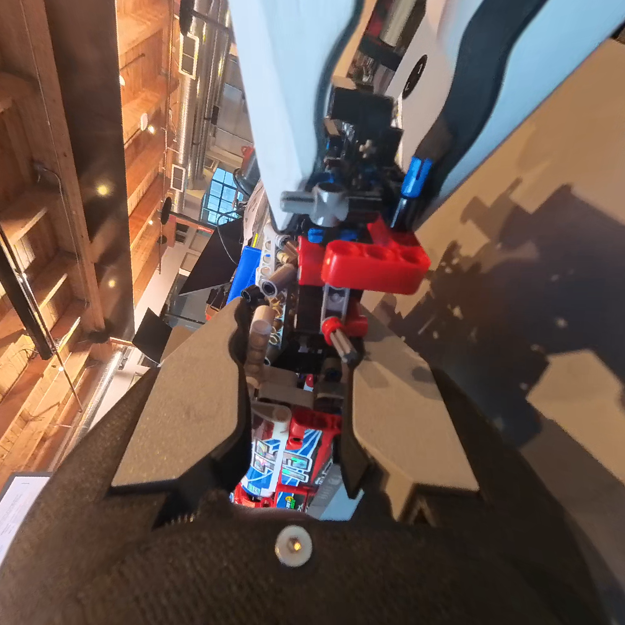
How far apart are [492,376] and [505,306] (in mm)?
29

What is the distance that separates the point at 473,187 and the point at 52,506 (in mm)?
208

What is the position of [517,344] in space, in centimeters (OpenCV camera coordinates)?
(7.6, 1.3, 11.9)

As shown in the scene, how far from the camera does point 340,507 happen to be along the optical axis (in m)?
0.19

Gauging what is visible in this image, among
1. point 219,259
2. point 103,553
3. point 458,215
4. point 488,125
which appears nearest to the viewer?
point 103,553

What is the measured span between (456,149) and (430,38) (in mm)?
312

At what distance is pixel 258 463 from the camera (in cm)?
14.2

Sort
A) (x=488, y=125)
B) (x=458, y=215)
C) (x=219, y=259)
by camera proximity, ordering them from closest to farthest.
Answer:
(x=488, y=125) → (x=458, y=215) → (x=219, y=259)

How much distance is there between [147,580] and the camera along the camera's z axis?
42 mm

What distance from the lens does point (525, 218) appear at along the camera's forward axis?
0.447ft

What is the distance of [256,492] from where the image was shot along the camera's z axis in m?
0.17

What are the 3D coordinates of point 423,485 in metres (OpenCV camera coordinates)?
(0.022, 0.035, 0.061)

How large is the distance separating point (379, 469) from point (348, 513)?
14.7 cm

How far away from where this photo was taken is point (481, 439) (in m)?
0.07

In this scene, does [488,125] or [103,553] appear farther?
[488,125]

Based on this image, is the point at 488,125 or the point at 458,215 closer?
the point at 488,125

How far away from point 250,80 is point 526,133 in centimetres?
14.5

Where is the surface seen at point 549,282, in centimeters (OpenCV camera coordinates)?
(8.5, -1.0, 11.6)

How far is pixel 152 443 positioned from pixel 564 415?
0.12m

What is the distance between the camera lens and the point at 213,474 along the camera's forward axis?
6.4 centimetres

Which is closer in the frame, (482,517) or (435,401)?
(482,517)

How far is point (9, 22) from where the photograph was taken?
2917mm

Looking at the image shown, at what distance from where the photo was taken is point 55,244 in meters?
4.74
